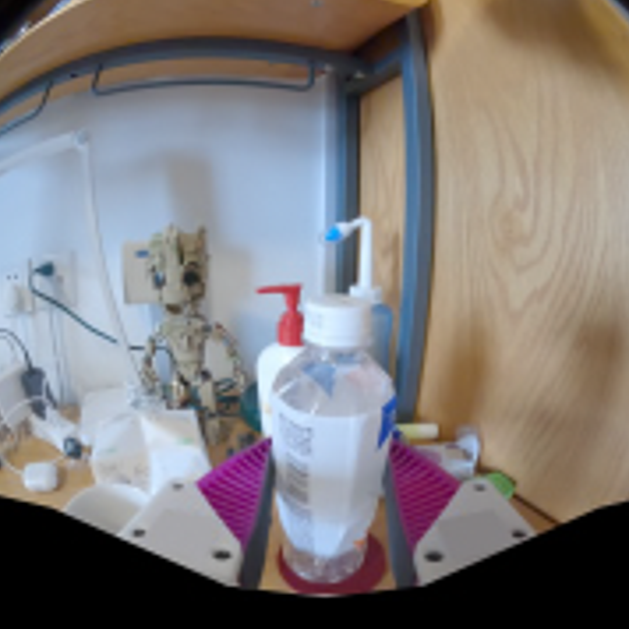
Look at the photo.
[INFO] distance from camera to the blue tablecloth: Not in frame
[INFO] distance from camera to the white nozzle bottle near (365, 263): 34.7 cm
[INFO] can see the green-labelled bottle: False
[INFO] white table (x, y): No white table in this image
